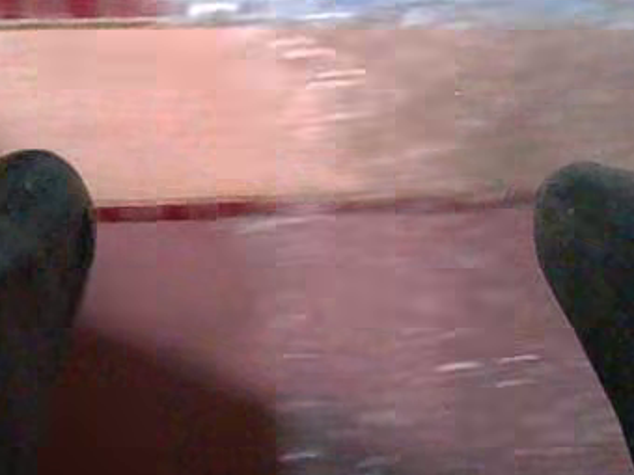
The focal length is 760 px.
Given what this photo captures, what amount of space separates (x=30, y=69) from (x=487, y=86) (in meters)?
0.130

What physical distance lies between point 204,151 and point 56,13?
0.059 metres

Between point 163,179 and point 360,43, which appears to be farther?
point 163,179

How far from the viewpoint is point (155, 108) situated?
22.4cm

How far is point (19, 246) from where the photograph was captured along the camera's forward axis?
7.6cm

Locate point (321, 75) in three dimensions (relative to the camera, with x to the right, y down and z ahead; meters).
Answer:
(0.001, -0.044, 0.202)

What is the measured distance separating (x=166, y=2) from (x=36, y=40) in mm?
40

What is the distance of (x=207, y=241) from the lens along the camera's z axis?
259 mm

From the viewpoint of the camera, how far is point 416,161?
0.221 meters

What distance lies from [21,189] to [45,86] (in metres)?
0.146

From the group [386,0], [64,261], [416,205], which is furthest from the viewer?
[416,205]

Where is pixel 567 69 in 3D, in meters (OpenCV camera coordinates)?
(0.067, -0.045, 0.203)

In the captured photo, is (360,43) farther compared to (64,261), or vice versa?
(360,43)

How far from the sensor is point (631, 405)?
8.7 centimetres

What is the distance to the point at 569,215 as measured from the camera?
0.097 metres

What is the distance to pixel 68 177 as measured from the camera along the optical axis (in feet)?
0.308

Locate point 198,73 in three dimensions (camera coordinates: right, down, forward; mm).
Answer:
(-34, -47, 212)

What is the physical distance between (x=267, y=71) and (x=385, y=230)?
0.210ft

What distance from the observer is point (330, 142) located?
21.8cm

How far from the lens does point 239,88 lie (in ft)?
0.698

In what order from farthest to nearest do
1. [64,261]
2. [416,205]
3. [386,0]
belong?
1. [416,205]
2. [386,0]
3. [64,261]
